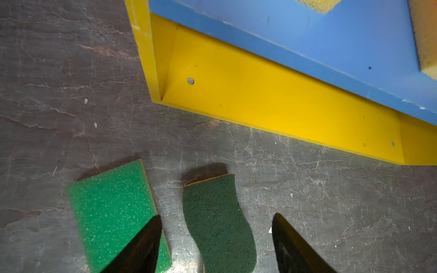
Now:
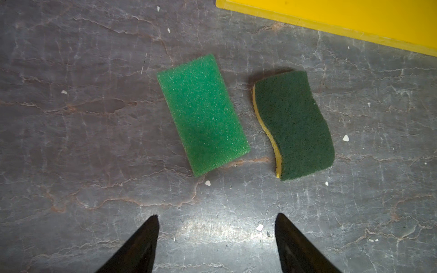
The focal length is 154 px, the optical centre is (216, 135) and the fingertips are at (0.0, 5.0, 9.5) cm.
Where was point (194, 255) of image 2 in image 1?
out of view
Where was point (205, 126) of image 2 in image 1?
[121, 245]
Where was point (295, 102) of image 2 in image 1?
[219, 211]
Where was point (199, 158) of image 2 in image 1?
out of view
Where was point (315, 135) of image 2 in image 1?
[238, 243]
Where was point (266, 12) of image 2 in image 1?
[202, 112]
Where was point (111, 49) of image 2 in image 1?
[15, 146]
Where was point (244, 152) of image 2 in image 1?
[164, 270]
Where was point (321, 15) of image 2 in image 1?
[252, 117]
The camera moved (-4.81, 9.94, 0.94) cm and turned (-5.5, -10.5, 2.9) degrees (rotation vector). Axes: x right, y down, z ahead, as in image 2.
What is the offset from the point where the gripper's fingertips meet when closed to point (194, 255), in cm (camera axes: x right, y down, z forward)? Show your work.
Match in image 1: out of view, so can't triangulate
Estimated depth ≈ 17.4 cm
Right of the camera ≈ -2.5 cm
Down from the camera ≈ 12.8 cm
Offset = (right, down, depth) - fingertips = (-2.5, 12.8, 17.4) - (0.0, 5.0, 9.5) = (-2.5, 7.8, 7.9) cm
If I closed now, would that point be between the fingertips? no
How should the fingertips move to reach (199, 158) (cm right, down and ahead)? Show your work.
Match in image 1: out of view, so can't triangulate
Estimated depth ≈ 16.4 cm
Right of the camera = (x - centre x) × depth / focal length = (199 - 216) × 16.4 / 154 = -1.8 cm
Down from the camera = (y - centre y) × depth / focal length = (158 - 135) × 16.4 / 154 = 2.4 cm
Offset = (right, down, depth) - fingertips = (-1.8, 2.4, 16.4) - (0.0, 5.0, 9.5) = (-1.8, -2.6, 6.9) cm
If I closed now, would that point be between the fingertips? no
